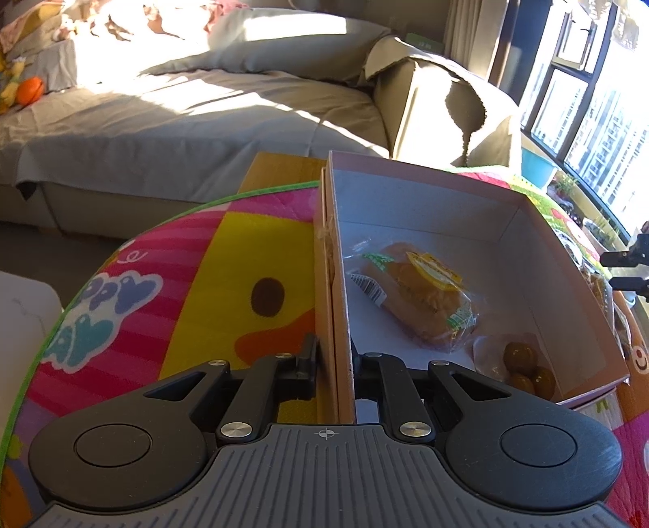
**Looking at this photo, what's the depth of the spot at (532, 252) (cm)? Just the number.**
22

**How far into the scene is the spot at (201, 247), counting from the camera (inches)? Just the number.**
8

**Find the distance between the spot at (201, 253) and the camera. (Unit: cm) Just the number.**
21

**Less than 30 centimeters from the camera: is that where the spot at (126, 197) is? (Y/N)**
N

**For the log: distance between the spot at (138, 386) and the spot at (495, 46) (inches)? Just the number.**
43

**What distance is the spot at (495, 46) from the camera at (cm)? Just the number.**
64

